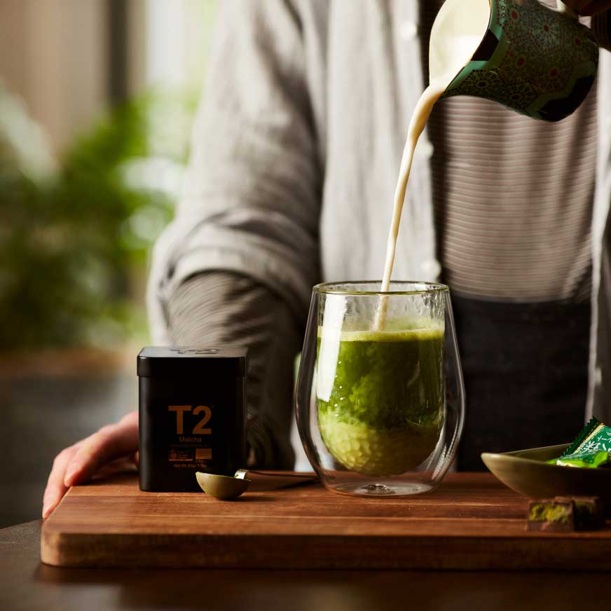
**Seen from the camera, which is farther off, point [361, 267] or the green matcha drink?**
point [361, 267]

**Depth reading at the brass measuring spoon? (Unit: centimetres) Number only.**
73.5

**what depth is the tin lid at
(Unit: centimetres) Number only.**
75.1

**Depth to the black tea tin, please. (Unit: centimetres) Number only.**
75.5

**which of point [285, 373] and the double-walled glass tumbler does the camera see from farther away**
point [285, 373]

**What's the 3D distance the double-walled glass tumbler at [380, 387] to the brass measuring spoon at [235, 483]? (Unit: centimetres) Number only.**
9.1

